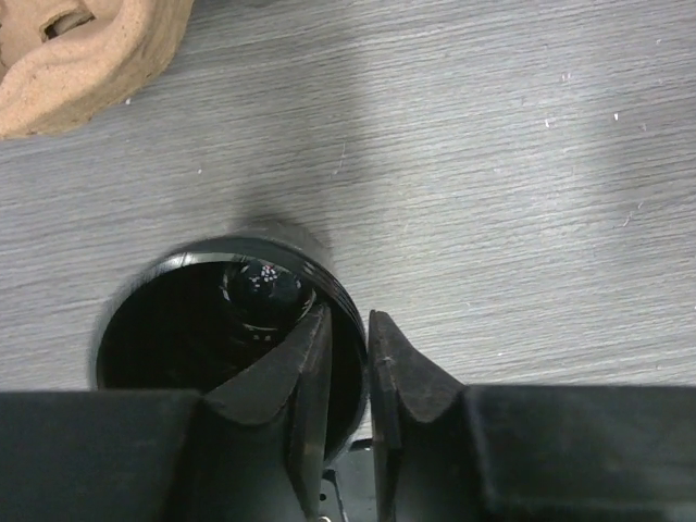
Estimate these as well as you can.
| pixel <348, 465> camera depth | 30 cm |
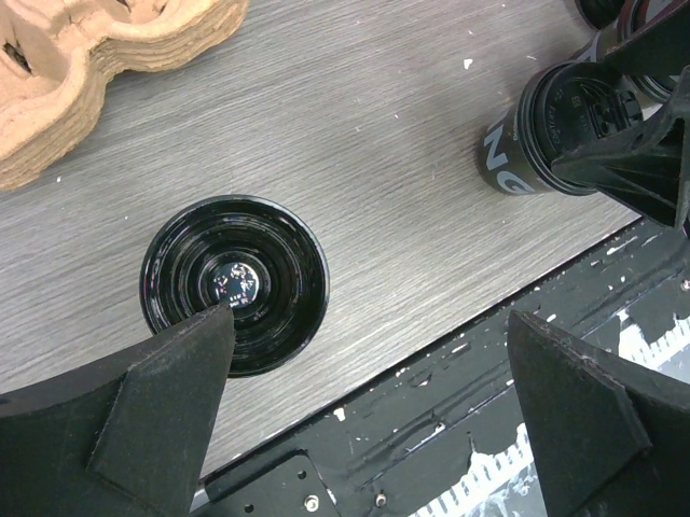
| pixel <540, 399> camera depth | 12 cm |
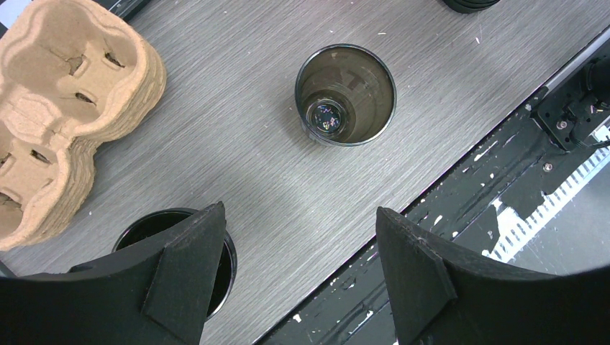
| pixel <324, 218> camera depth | 35 cm |
